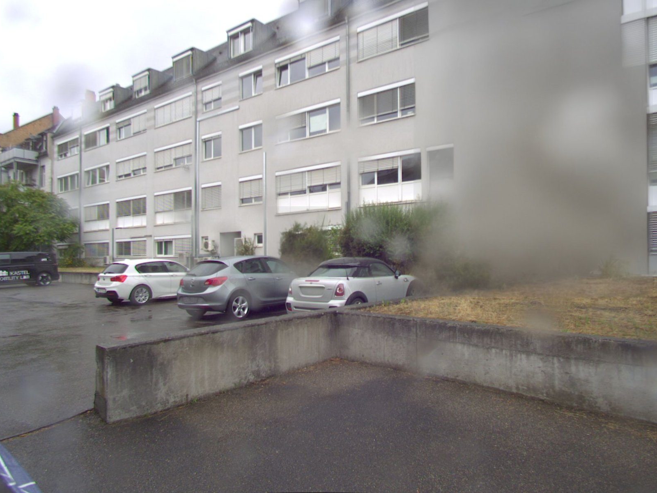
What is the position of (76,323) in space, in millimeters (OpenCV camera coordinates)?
(-5962, 1773, 9570)

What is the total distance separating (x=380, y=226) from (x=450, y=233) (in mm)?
4967

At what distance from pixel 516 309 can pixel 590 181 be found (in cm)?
1106

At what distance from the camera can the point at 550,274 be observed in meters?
11.8

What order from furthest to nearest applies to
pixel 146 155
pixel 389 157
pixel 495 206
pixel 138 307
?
pixel 146 155
pixel 389 157
pixel 495 206
pixel 138 307

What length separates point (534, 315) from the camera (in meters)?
5.22

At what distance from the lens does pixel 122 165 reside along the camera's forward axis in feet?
103

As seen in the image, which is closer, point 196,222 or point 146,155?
point 196,222

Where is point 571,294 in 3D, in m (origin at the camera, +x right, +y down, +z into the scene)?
(4.47, 0.86, 7.66)

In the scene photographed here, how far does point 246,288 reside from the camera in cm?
948

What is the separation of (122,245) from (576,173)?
1176 inches

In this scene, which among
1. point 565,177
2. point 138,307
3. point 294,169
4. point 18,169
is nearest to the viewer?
point 138,307

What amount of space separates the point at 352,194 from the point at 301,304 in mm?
12086

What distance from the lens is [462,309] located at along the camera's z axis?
5.98 m

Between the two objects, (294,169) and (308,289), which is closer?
(308,289)

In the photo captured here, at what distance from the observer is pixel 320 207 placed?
20.8 m

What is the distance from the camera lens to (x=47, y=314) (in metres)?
10.9

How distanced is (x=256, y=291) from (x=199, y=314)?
1.61 meters

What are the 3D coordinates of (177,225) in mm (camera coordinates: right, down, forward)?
(-10131, -1379, 27277)

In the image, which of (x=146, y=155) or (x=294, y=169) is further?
(x=146, y=155)

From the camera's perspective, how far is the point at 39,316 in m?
10.9

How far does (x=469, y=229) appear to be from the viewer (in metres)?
16.5

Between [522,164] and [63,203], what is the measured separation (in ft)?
112
